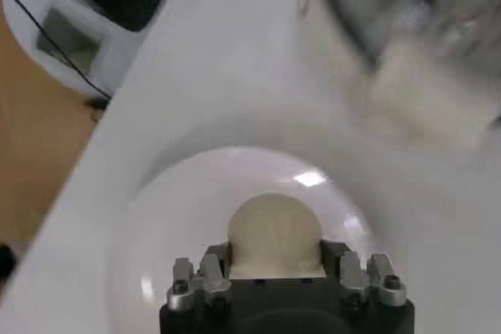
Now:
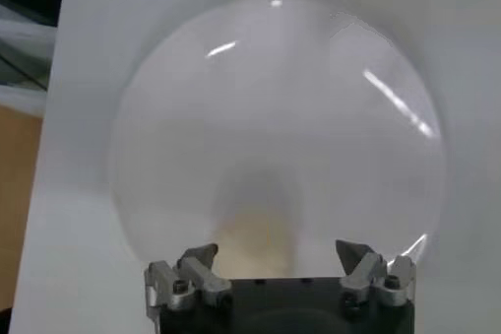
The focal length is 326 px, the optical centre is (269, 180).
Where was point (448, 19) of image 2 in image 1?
[419, 211]
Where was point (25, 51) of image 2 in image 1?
[76, 28]
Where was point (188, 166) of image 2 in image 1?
[172, 256]
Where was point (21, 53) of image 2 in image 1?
[72, 28]
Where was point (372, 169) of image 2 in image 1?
hidden
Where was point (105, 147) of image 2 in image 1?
[112, 215]
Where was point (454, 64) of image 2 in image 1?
[410, 248]
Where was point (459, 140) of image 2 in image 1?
hidden
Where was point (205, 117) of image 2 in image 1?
[199, 223]
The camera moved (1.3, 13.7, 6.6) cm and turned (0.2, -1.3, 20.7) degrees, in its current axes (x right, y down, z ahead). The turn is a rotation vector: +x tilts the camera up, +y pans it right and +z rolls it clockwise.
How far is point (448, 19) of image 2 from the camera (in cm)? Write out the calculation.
In image 1: (419, 211)
Lens distortion: small
With the camera's turn undone = (419, 211) rotated by (-0.2, 1.3, -20.7) degrees = (429, 156)
Parallax in y = 156 − 19 = 137 px
Pixels from centre = 156 − 180 = -24 px
Depth = (focal length × move down − pixels from centre × move ahead) / parallax = (326 × 13.7 − (-24) × 6.6) / 137 = (4466.2 − (-158.4)) / 137 = 4624.6 / 137 = 33.8 cm
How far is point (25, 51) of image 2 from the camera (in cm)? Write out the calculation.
In image 1: (76, 28)
Lens distortion: small
With the camera's turn undone = (76, 28) rotated by (-0.2, 1.3, -20.7) degrees = (46, 107)
Parallax in y = 107 − 51 = 56 px
Pixels from centre = 107 − 180 = -73 px
Depth = (focal length × move down − pixels from centre × move ahead) / parallax = (326 × 13.7 − (-73) × 6.6) / 56 = (4466.2 − (-481.8)) / 56 = 4948 / 56 = 88.4 cm
